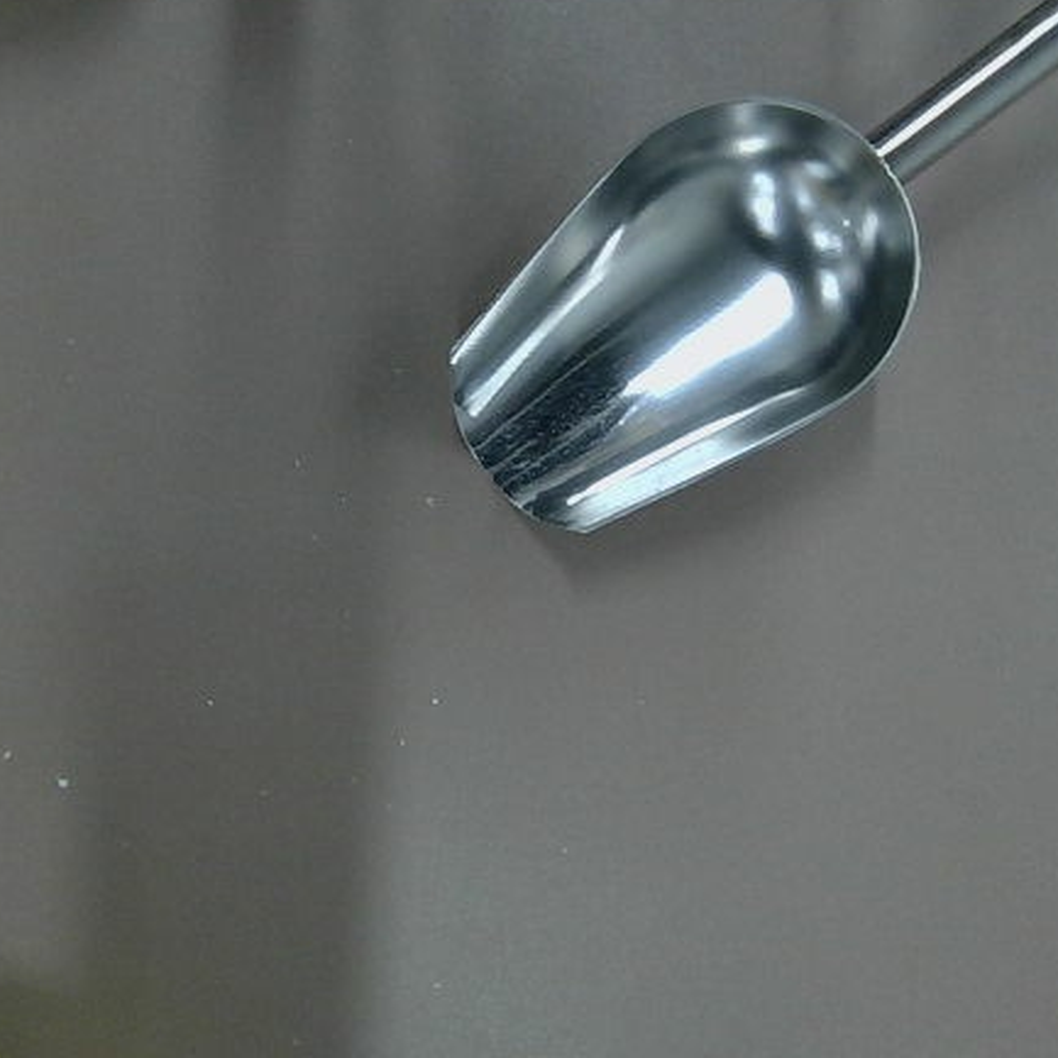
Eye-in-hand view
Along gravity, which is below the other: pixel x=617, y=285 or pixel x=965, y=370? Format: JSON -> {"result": "pixel x=965, y=370"}
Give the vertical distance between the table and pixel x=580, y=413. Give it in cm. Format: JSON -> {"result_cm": 1.9}
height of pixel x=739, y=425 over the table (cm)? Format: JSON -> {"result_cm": 2.1}
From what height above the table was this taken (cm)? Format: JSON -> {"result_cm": 36.4}
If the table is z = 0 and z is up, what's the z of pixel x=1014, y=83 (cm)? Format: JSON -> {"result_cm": 1.7}
